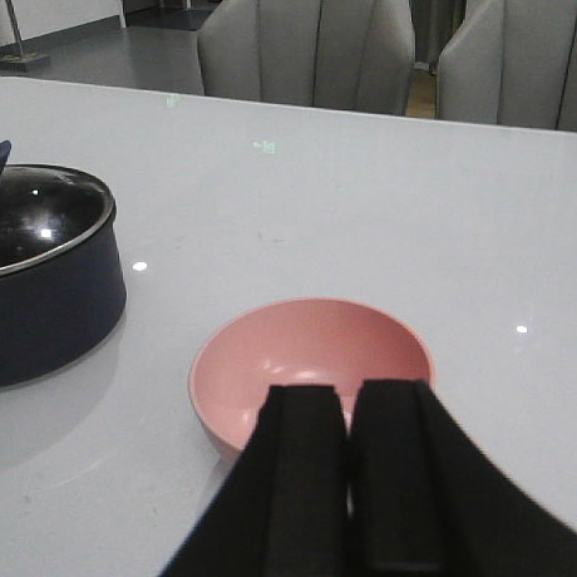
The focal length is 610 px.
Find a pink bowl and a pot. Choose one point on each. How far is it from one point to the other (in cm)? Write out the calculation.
Pink bowl: pixel (341, 344), depth: about 40.9 cm
Pot: pixel (29, 275), depth: about 38.0 cm
Difference in the image plane: about 19.7 cm
Depth difference = 40.9 - 38.0 = 2.9 cm
Straight-line distance = sqrt(difference in the image plane^2 + depth difference^2) = sqrt(19.7^2 + 2.9^2) = 19.9 cm
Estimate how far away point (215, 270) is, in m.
0.54
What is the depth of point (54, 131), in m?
0.85
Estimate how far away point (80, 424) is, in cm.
38.9
